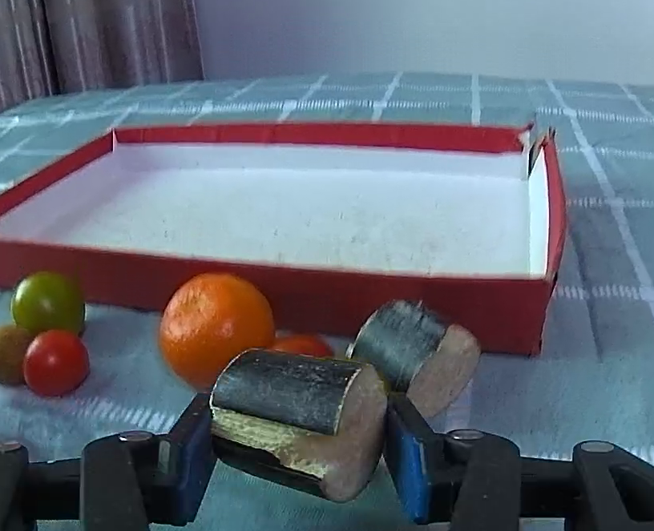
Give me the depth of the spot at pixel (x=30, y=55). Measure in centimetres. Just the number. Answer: 100.1
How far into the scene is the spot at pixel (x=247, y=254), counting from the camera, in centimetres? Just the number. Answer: 30.8
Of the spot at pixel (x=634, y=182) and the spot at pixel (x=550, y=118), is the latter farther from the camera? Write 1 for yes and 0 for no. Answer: 1
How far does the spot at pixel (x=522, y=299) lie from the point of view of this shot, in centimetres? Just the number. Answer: 21.1
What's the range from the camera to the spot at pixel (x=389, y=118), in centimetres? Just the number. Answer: 51.5
